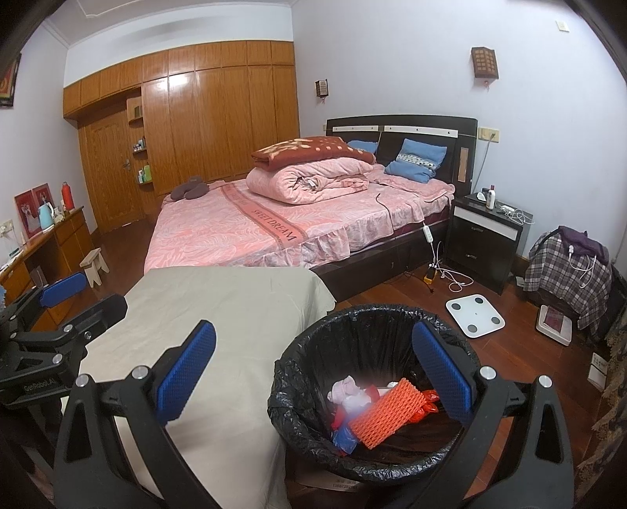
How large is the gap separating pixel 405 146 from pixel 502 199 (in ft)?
2.89

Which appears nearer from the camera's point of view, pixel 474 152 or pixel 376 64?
pixel 474 152

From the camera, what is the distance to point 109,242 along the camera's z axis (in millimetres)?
2462

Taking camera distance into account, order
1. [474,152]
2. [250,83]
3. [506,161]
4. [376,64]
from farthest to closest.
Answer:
[250,83]
[376,64]
[474,152]
[506,161]

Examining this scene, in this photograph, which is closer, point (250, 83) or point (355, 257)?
point (355, 257)

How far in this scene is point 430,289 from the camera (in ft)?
4.24

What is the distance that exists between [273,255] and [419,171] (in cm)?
123.6

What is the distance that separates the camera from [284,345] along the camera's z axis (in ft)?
1.40

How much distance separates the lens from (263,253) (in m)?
0.96

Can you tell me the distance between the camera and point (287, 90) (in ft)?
9.82

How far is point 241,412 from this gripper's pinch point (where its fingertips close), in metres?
0.29

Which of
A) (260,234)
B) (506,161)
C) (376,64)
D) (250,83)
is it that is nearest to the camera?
(260,234)

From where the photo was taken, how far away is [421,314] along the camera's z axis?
0.43m

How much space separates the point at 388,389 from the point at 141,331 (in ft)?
1.88

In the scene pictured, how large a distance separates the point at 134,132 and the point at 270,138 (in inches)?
82.72

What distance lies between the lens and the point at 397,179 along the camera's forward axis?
1.63 meters

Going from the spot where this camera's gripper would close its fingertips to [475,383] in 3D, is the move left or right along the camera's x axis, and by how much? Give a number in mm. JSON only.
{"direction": "right", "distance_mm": 59}

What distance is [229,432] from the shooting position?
269 mm

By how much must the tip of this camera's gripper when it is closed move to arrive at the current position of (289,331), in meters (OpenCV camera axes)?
(-0.052, 0.111, 0.332)

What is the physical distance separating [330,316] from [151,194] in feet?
11.56

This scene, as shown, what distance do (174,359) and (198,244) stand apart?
1.01 meters

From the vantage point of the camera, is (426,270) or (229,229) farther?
(426,270)

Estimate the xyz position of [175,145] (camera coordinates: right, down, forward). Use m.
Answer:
(-1.879, -1.499, 2.591)

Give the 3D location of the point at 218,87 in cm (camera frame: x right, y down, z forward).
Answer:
(-132.2, -233.3, 251.3)

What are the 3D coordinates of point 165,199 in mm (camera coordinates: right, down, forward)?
(-1366, -526, 1852)

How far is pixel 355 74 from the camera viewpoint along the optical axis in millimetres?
2031

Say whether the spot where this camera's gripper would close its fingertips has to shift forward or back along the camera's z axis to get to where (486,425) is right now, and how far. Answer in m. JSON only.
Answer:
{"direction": "back", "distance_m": 0.085}
